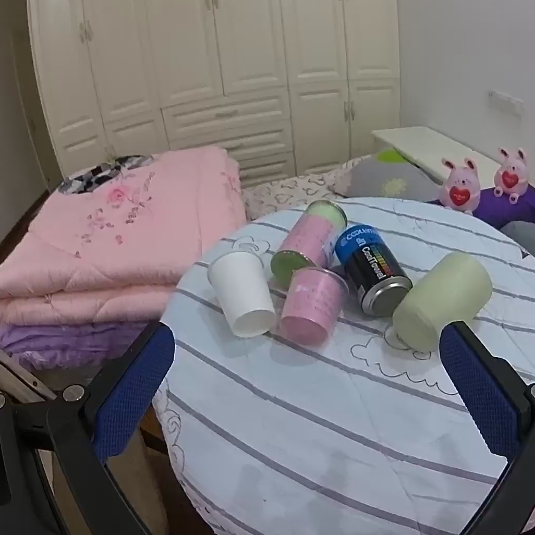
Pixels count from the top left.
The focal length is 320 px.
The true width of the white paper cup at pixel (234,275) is 2.3in.
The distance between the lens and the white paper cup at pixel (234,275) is 14.0in.
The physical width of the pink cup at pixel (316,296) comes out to 2.3in.
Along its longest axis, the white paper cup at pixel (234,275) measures 4.0in.
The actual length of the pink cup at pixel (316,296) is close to 3.3in.
